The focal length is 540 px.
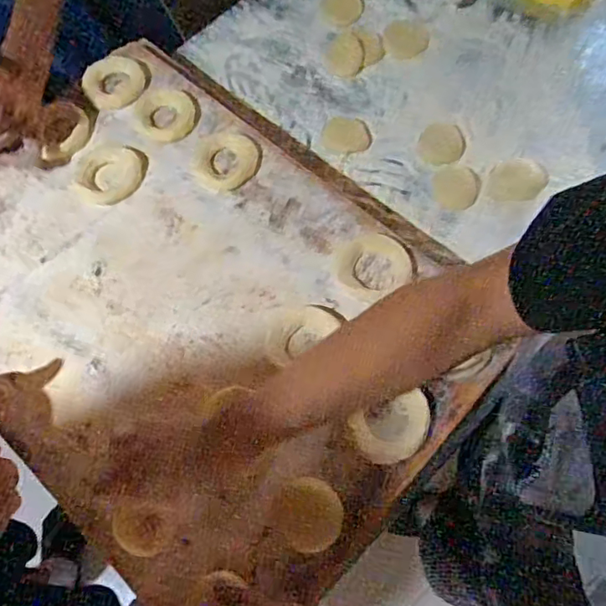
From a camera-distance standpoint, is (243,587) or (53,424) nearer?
(243,587)

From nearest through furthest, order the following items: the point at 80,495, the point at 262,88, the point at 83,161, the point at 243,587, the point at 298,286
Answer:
the point at 243,587 → the point at 80,495 → the point at 298,286 → the point at 83,161 → the point at 262,88

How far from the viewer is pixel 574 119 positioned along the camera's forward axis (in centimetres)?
71.0

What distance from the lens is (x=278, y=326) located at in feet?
1.84

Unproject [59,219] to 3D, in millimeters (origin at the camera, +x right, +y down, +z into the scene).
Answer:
(-282, -96, 622)

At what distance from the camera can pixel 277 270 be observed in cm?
58.4

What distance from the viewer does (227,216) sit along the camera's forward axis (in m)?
0.61

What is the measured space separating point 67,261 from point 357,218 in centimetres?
33.0

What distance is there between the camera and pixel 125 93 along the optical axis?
2.225 feet

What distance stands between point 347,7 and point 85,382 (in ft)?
2.10

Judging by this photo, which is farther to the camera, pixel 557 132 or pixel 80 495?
pixel 557 132

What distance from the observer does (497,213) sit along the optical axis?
2.173 feet

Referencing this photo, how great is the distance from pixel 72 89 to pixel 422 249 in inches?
18.53

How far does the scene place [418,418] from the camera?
51.4cm

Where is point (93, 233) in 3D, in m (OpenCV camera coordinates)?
(-0.239, -0.080, 0.615)

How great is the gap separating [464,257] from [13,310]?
20.35 inches

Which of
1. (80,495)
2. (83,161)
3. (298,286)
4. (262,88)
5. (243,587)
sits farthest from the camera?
(262,88)

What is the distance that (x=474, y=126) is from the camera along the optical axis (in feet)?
2.36

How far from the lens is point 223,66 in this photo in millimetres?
768

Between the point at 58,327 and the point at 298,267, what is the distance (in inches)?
10.43

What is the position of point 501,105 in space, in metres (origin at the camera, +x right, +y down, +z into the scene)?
(0.270, -0.268, 0.732)

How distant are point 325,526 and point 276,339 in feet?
0.61

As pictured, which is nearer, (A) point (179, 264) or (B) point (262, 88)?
(A) point (179, 264)
